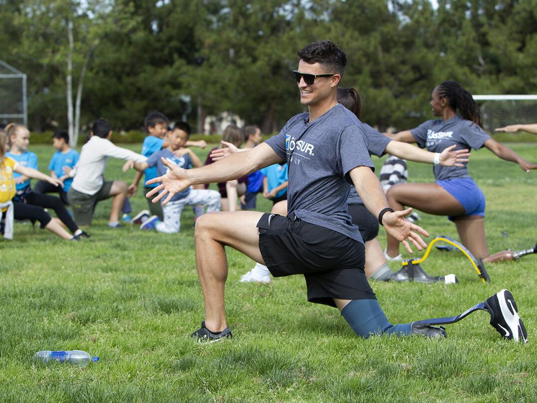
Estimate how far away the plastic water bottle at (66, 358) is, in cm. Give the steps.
Edge pixels: (34, 354), (99, 359)
Physical size ~ 37.7 cm
Size in pixels = sqrt((99 - 34)**2 + (359 - 354)**2) = 65 px
Focal length ~ 750 px
Depth = focal length * physical size / size in pixels = 750 * 37.7 / 65 = 435.0 cm
